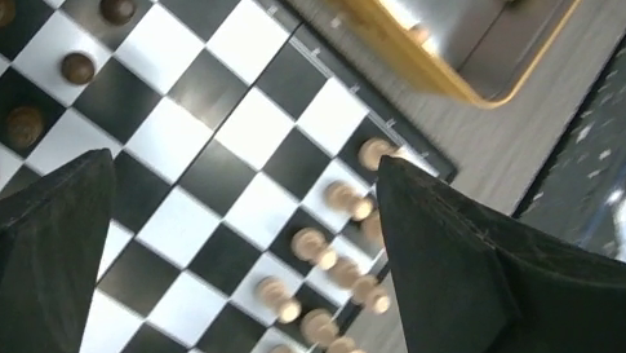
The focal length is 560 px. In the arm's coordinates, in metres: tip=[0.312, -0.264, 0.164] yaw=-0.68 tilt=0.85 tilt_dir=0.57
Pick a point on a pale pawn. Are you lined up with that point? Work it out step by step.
Pale pawn: pixel (311, 248)
Where the gripper would land if it went straight down: (154, 111)
Offset right in the picture ≈ 0.081 m
Offset up in the picture ≈ -0.076 m
Picture right, in the arm's axes = (cos(yaw), sin(yaw)) = (cos(-0.68), sin(-0.68)) = (0.778, -0.629)
Picture up, in the arm's axes = (-sin(yaw), cos(yaw)) = (0.629, 0.778)
Move = offset right × picture right + offset up × picture up = 0.081 × (0.778, -0.629) + (-0.076) × (0.629, 0.778) = (0.015, -0.110) m
Target = tip + move = (0.312, -0.264) + (0.015, -0.110) = (0.327, -0.374) m
Length of the move = √(0.015² + (-0.110)²) = 0.111 m
Lined up (within 0.02 m)? 0.111 ≥ 0.02, so no
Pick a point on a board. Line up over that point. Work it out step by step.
Board: pixel (231, 113)
Where the gripper would land if it went straight down: (154, 111)
Offset right in the picture ≈ 0.039 m
Offset up in the picture ≈ -0.002 m
Picture right, in the arm's axes = (cos(yaw), sin(yaw)) = (cos(-0.68), sin(-0.68)) = (0.778, -0.629)
Picture up, in the arm's axes = (-sin(yaw), cos(yaw)) = (0.629, 0.778)
Move = offset right × picture right + offset up × picture up = 0.039 × (0.778, -0.629) + (-0.002) × (0.629, 0.778) = (0.029, -0.026) m
Target = tip + move = (0.312, -0.264) + (0.029, -0.026) = (0.341, -0.290) m
Length of the move = √(0.029² + (-0.026)²) = 0.039 m
Lined up to begin with (within 0.02 m)? 0.039 ≥ 0.02, so no
